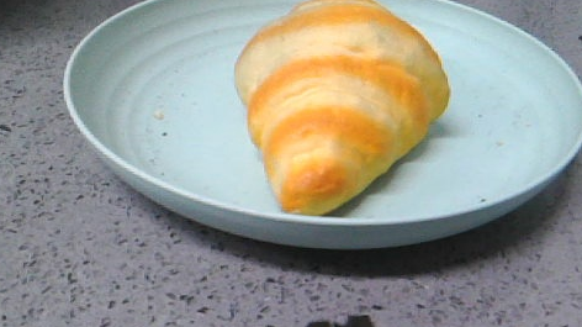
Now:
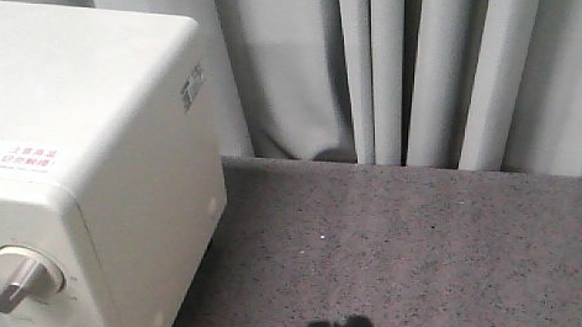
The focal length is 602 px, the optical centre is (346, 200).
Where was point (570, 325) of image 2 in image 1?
[512, 7]
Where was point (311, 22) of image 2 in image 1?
out of view
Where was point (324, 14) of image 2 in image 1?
out of view
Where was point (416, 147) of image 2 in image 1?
out of view
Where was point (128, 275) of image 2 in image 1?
out of view
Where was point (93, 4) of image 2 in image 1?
out of view
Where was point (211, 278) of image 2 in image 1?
out of view
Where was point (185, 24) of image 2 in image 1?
out of view
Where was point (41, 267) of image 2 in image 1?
out of view
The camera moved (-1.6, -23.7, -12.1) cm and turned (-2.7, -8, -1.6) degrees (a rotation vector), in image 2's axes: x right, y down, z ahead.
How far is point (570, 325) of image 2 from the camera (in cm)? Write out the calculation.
In image 1: (512, 7)
Lens distortion: small
Without the rotation = (512, 7) rotated by (2.7, 8, 1.6) degrees = (617, -29)
Disparity in y = -29 - 325 = -354 px
Pixels from centre = -29 - 200 = -229 px
Depth = (focal length * move down - pixels from centre * move ahead) / disparity = (602 * (-23.7) - (-229) * (-12.1)) / (-354) = (-14267.4 - 2770.9) / (-354) = -17038.3 / (-354) = 48.1 cm
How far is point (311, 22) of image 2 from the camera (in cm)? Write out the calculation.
In image 1: out of view, so can't triangulate
Depth ~ 57.1 cm
